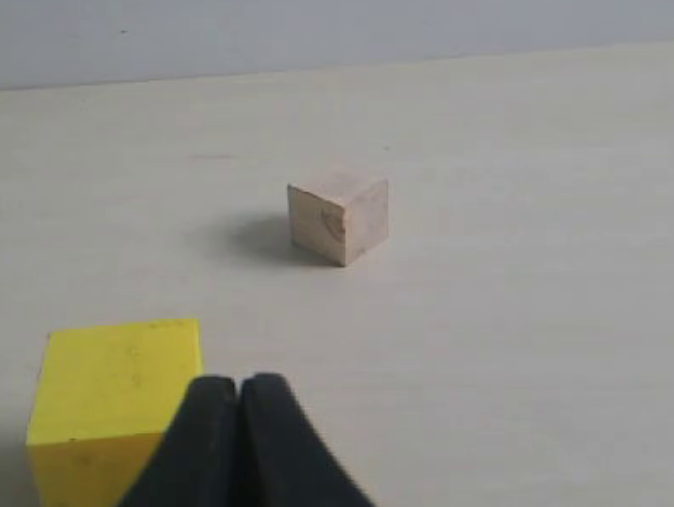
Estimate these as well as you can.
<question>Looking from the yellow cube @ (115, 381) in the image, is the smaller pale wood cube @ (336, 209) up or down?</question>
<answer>up</answer>
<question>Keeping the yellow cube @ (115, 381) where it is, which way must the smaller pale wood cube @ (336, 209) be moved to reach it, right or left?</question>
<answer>left</answer>
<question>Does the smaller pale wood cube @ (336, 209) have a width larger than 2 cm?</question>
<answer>yep</answer>
